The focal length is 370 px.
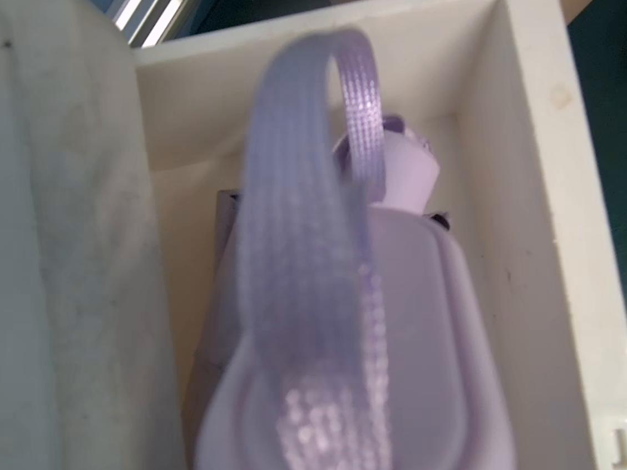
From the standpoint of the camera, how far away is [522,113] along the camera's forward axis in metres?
0.098

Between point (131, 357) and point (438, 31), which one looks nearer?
point (131, 357)

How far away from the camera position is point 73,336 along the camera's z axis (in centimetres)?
8.2

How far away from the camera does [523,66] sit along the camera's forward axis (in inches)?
3.77

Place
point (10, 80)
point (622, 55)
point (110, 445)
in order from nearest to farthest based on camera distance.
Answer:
point (110, 445) < point (10, 80) < point (622, 55)

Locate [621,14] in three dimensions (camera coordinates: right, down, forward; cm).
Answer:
(25.0, -16.7, 27.9)

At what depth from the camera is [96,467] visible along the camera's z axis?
0.077 m

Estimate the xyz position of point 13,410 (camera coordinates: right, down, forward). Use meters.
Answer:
(-0.064, 0.036, 0.088)

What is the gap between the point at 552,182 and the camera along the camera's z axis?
0.298ft

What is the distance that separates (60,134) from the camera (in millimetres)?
89

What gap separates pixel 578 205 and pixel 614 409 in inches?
1.93

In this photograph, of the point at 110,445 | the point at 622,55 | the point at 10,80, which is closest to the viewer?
the point at 110,445

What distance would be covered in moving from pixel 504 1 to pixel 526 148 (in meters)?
0.038

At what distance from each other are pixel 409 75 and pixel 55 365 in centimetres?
12.5

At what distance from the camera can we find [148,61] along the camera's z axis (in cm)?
11.1

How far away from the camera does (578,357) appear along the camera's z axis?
85 mm

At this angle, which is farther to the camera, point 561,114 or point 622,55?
point 622,55

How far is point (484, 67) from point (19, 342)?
0.469 ft

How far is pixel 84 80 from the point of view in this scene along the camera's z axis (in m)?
0.092

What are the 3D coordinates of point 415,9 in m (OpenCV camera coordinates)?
(0.029, -0.059, 0.105)

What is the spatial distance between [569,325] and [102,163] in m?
0.117

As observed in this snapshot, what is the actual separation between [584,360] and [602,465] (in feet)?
0.081

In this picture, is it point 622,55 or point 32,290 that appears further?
point 622,55
